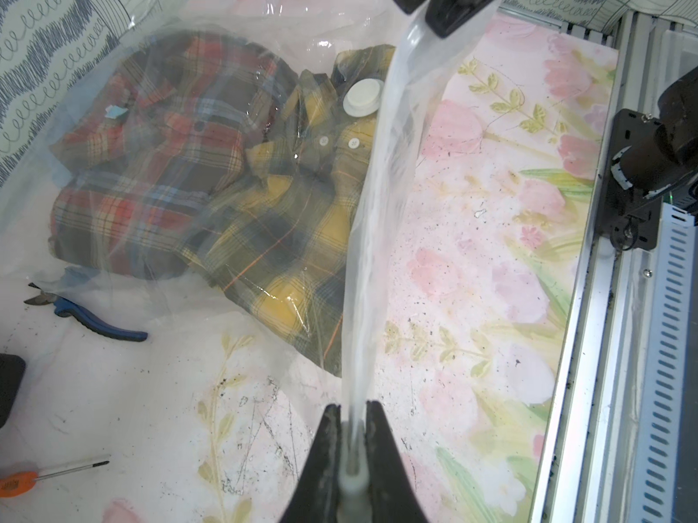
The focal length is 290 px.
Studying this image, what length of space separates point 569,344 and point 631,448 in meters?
0.109

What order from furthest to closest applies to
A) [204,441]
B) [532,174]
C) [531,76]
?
1. [531,76]
2. [532,174]
3. [204,441]

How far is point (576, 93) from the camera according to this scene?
44.0 cm

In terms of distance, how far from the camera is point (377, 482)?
66mm

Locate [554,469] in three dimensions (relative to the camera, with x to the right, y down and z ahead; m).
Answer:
(0.218, 0.206, 0.311)

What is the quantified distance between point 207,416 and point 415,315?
256mm

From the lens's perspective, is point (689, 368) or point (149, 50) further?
point (149, 50)

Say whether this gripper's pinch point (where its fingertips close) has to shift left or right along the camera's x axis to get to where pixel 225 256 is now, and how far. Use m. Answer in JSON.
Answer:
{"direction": "left", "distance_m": 0.131}

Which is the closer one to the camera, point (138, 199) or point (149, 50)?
point (138, 199)

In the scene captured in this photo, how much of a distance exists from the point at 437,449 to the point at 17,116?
2.122ft

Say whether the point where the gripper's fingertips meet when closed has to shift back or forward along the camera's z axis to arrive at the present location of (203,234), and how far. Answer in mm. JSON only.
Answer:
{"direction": "forward", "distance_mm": 222}

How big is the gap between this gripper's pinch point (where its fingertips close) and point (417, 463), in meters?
0.275

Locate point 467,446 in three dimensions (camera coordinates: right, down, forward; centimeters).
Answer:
(12.7, 18.6, 31.7)

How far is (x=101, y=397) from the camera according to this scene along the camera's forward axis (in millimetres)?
335

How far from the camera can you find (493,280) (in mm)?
364

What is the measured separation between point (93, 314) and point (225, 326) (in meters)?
0.155

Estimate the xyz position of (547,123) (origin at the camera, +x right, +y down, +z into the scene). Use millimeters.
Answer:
(295, -192, 426)

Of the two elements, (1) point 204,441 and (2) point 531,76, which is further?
(2) point 531,76

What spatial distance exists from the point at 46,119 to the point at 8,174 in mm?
85

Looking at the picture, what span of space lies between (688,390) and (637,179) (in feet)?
0.777

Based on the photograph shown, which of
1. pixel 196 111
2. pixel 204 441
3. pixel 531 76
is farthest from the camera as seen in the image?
pixel 531 76

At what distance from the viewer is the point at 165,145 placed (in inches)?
13.81

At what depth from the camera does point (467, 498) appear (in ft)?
1.002

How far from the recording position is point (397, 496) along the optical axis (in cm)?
6.2

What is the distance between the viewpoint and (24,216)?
0.391 meters

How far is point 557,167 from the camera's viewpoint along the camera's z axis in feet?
1.333

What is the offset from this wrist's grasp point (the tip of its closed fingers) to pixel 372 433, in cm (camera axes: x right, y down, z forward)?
(0.5, -0.5, -1.7)
